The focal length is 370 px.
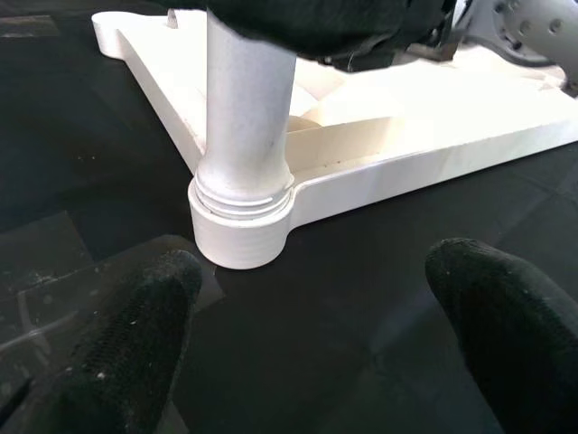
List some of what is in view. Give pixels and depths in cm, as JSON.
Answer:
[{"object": "corner socket", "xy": [239, 236], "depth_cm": 18.6}]

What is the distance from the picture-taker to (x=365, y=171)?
22.2 centimetres

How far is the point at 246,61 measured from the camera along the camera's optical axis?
0.139 metres

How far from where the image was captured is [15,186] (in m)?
0.224

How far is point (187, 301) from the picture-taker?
88 mm

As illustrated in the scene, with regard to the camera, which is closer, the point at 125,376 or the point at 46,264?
the point at 125,376

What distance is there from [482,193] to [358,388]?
0.200 metres

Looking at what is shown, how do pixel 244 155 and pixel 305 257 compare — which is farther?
pixel 305 257

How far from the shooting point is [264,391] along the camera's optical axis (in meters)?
0.157

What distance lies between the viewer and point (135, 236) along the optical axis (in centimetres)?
20.7

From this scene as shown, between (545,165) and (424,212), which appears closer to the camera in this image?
(424,212)

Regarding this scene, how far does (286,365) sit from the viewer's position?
0.167m

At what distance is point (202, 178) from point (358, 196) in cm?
10.3

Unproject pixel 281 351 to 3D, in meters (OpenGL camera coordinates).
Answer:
(-0.005, -0.062, -0.172)

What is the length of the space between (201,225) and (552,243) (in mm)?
244

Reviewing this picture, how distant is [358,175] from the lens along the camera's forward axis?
22.3 centimetres

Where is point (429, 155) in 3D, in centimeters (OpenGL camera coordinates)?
(9.1, 4.1, -24.5)

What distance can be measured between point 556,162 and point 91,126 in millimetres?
409
